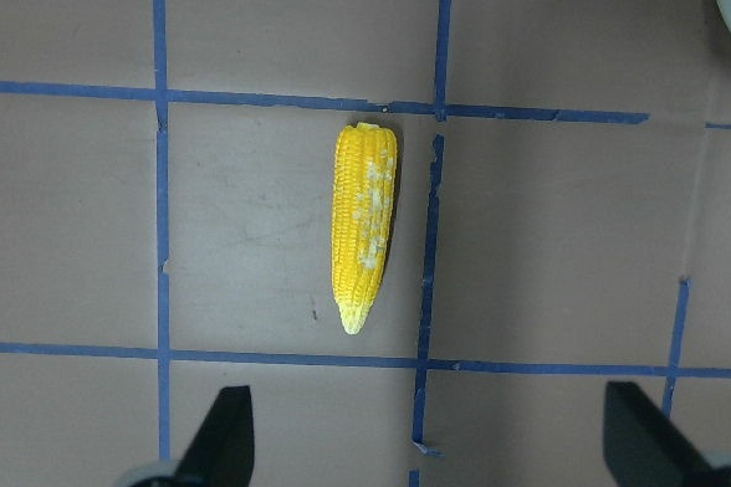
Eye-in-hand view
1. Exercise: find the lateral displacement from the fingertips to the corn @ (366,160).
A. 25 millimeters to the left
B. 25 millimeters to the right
A
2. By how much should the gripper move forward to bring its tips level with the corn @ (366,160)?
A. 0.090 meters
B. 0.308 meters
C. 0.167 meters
B
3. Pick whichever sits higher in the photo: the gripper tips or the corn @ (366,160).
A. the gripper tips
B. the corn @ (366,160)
B
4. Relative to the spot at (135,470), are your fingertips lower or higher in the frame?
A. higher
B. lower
A
